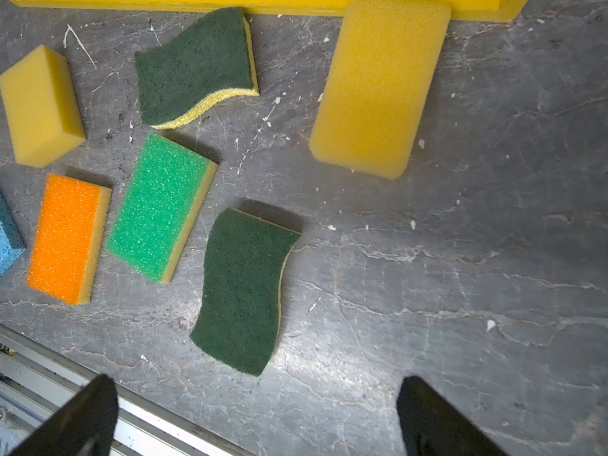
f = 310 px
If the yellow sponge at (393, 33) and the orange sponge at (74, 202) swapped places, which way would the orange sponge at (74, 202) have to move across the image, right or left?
right
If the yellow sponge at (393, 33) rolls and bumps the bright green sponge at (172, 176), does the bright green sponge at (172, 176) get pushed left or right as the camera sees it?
left
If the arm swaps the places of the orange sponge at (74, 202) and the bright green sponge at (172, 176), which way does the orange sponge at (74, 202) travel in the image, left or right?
right
